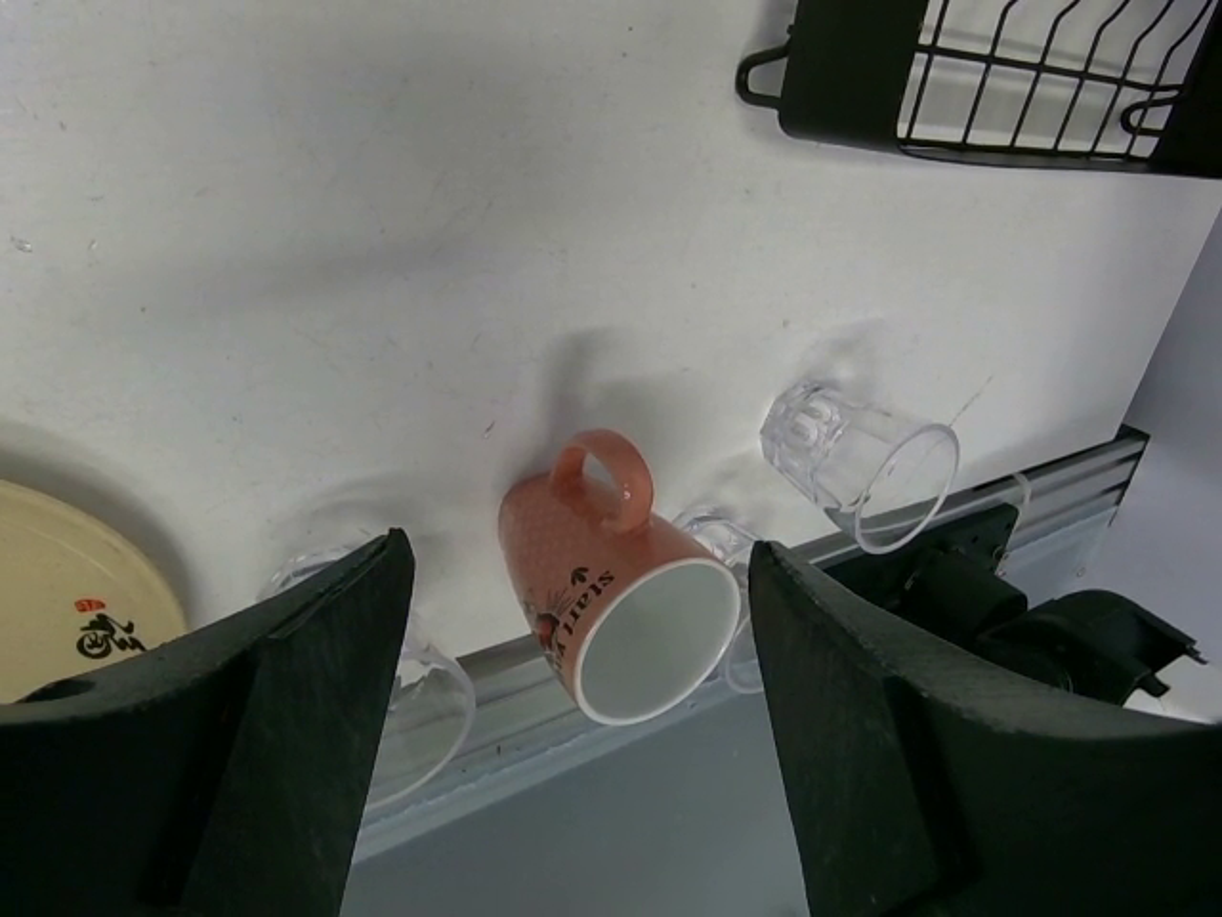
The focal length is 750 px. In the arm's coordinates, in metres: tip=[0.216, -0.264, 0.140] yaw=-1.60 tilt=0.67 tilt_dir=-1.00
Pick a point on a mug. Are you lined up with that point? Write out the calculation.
Mug: at (625, 574)
Spot straight below the gripper: (373, 347)
Offset right in the image ≈ 0.046 m
Offset up in the image ≈ -0.058 m
Image right, in the arm's axes = (cos(yaw), sin(yaw)) = (cos(-1.60), sin(-1.60)) = (-0.029, -1.000)
Image up, in the arm's axes = (-sin(yaw), cos(yaw)) = (1.000, -0.029)
Move = offset right · image right + offset up · image up = 0.046 · (-0.029, -1.000) + (-0.058) · (1.000, -0.029) = (-0.059, -0.044) m
Target = tip + move = (0.216, -0.264) + (-0.059, -0.044) = (0.157, -0.308) m
Distance to move = √((-0.059)² + (-0.044)²) = 0.074 m
Lined up (within 0.02 m)? 0.074 ≥ 0.02, so no
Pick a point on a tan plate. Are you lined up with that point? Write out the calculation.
Tan plate: at (86, 602)
Spot straight below the gripper: (373, 347)
Offset right in the image ≈ -0.099 m
Offset up in the image ≈ -0.062 m
Image right, in the arm's axes = (cos(yaw), sin(yaw)) = (cos(-1.60), sin(-1.60)) = (-0.029, -1.000)
Image up, in the arm's axes = (-sin(yaw), cos(yaw)) = (1.000, -0.029)
Move = offset right · image right + offset up · image up = -0.099 · (-0.029, -1.000) + (-0.062) · (1.000, -0.029) = (-0.059, 0.101) m
Target = tip + move = (0.216, -0.264) + (-0.059, 0.101) = (0.157, -0.163) m
Distance to move = √((-0.059)² + 0.101²) = 0.117 m
Lined up (within 0.02 m)? 0.117 ≥ 0.02, so no
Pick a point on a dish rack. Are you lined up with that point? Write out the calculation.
Dish rack: at (1066, 85)
Spot straight below the gripper: (373, 347)
Offset right in the image ≈ 0.338 m
Offset up in the image ≈ 0.073 m
Image right, in the arm's axes = (cos(yaw), sin(yaw)) = (cos(-1.60), sin(-1.60)) = (-0.029, -1.000)
Image up, in the arm's axes = (-sin(yaw), cos(yaw)) = (1.000, -0.029)
Move = offset right · image right + offset up · image up = 0.338 · (-0.029, -1.000) + 0.073 · (1.000, -0.029) = (0.063, -0.340) m
Target = tip + move = (0.216, -0.264) + (0.063, -0.340) = (0.279, -0.604) m
Distance to move = √(0.063² + (-0.340)²) = 0.346 m
Lined up (within 0.02 m)? 0.346 ≥ 0.02, so no
